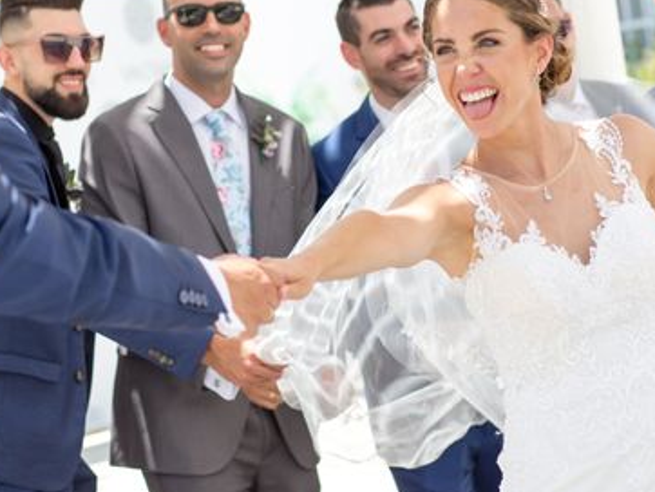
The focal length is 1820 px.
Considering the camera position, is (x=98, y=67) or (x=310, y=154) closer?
(x=310, y=154)

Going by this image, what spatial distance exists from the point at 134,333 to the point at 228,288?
1539 millimetres

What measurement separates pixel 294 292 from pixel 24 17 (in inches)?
72.8

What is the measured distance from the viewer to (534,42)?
12.2 feet

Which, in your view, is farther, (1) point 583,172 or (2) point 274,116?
(2) point 274,116

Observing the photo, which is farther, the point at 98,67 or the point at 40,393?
the point at 98,67

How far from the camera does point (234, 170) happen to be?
16.1ft

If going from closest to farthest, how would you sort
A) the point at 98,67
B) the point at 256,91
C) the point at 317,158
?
the point at 317,158
the point at 98,67
the point at 256,91

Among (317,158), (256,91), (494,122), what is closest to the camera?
(494,122)

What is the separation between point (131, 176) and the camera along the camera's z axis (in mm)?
4782

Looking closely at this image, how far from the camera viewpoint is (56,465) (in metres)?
4.53

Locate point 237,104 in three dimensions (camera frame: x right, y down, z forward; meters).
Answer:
(-0.25, -0.39, 5.02)

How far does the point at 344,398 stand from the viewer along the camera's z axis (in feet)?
14.4

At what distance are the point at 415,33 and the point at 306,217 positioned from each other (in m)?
0.82

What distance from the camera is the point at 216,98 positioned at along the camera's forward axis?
16.3 ft

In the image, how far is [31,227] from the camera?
2.53 metres

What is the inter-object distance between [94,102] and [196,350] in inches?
186

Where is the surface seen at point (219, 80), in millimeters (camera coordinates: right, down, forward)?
(-294, -452, 4949)

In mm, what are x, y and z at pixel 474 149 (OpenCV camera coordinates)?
(306, -201, 3788)

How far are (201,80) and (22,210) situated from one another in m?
2.44

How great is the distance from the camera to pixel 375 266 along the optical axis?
3417mm

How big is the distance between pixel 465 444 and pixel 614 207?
4.70ft

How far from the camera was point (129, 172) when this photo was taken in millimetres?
4782
